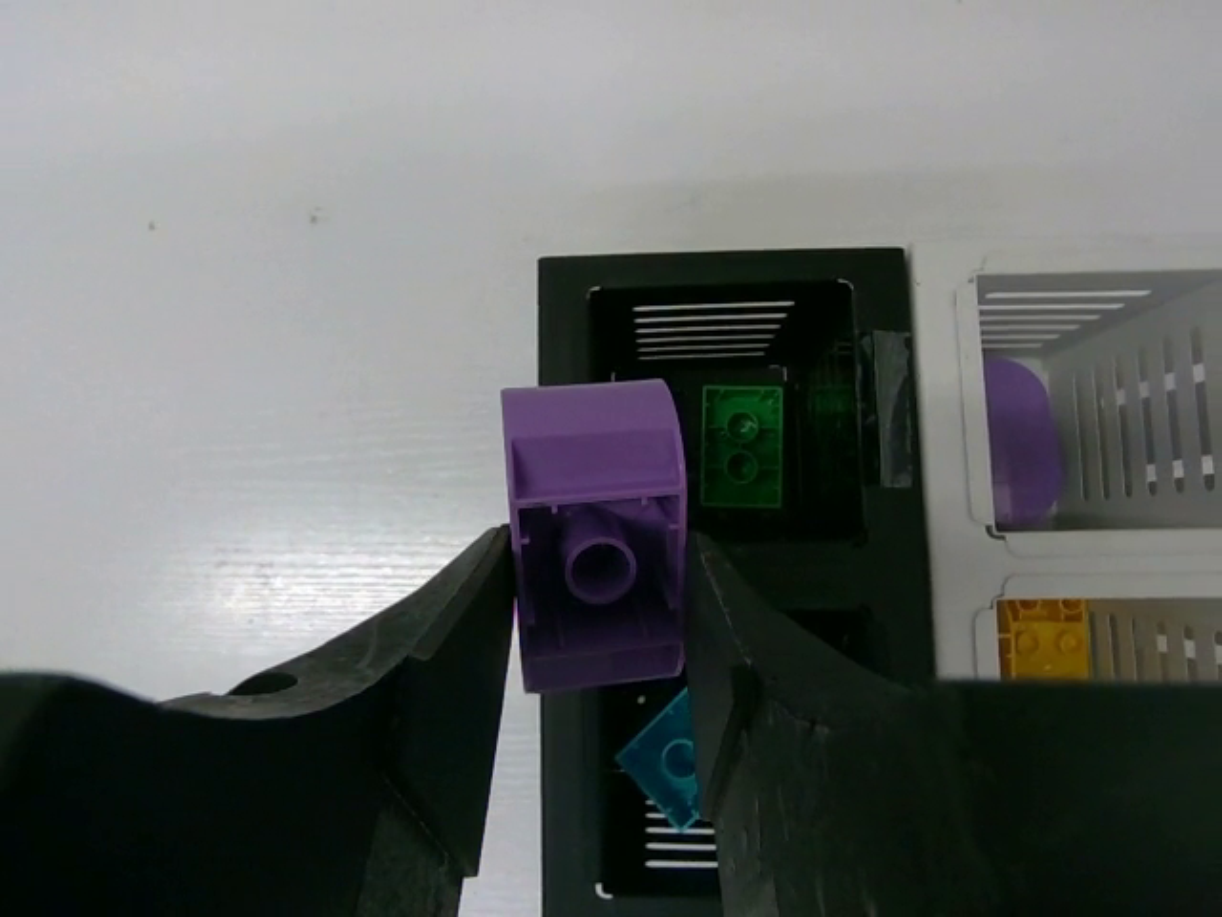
Would `dist(the purple lego at (x=596, y=558)) > dist(the green brick at (x=743, y=446))` evaluate to true, with dist measured from the camera?
no

Suppose a person claims the purple lego at (x=596, y=558) is farther from the lens than the green brick at (x=743, y=446). Is that person wrong or right?
wrong

